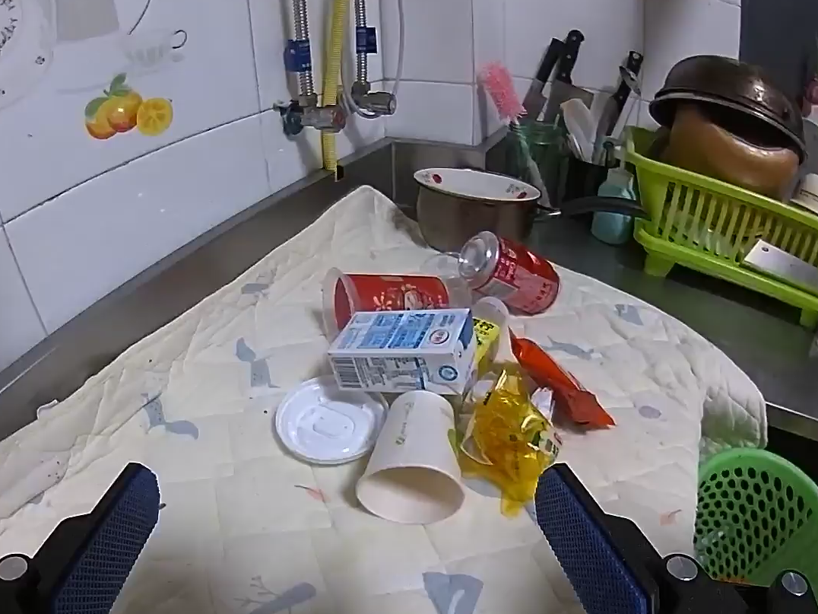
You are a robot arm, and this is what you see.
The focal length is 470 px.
- If this photo were mirrored left to right, would the orange packet @ (x=564, y=381) end up on the right half?
= no
- First claim: the red cup @ (x=389, y=297) is closer to the camera than the yellow wrapper. Second claim: the yellow wrapper is closer to the camera than the red cup @ (x=389, y=297). Which should be accepted, the first claim or the second claim?
= the second claim
- Which would survive longer if the image were gradually cropped from the right: the red cup @ (x=389, y=297) or the orange packet @ (x=564, y=381)?
= the red cup
- If a scanner read the photo column by column starting from the left, which would it reach first: the white lid or the yellow wrapper?
= the white lid
- To get the green dish rack @ (x=731, y=225) centred in the shot as soon as possible, should the camera turn right or left?
= right
- If you had to point to where the green dish rack @ (x=731, y=225) is, would you point right or left of centre?
= right
